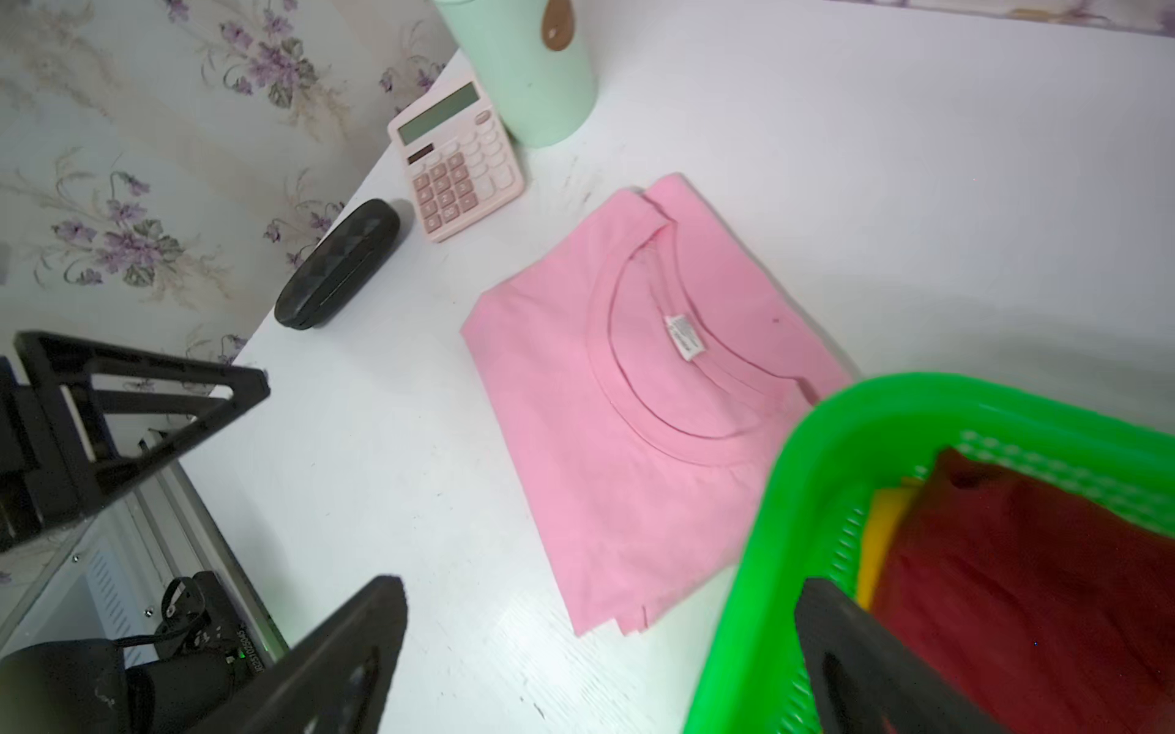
the black oval case at 337,263 longest dimension	6 inches
the pale pink plastic calculator at 458,165 → the black oval case at 337,263 length	6 inches
nearer the camera, the mustard yellow cloth t-shirt at 880,534 or the black oval case at 337,263	the mustard yellow cloth t-shirt
distance camera to the pale pink plastic calculator at 458,165	16 inches
